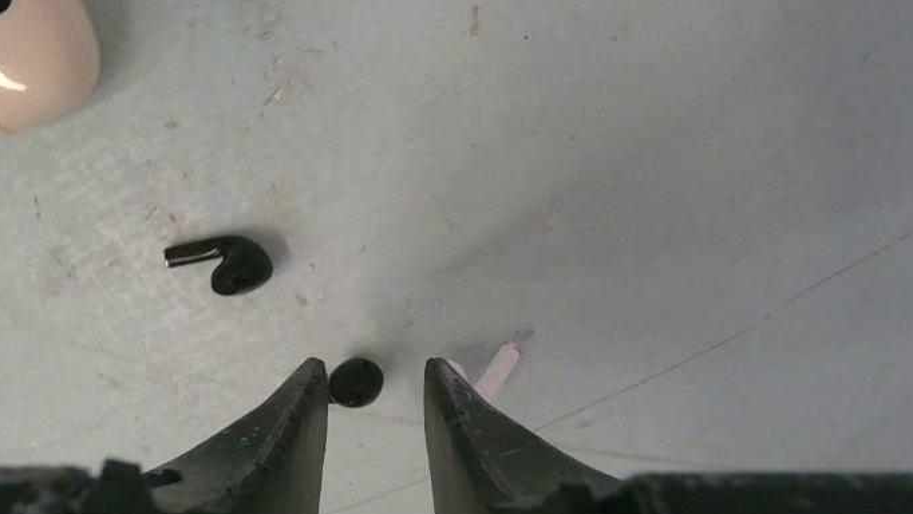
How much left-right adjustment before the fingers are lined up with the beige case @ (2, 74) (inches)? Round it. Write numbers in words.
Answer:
three inches to the left
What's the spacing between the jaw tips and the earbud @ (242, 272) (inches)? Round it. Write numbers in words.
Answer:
two inches
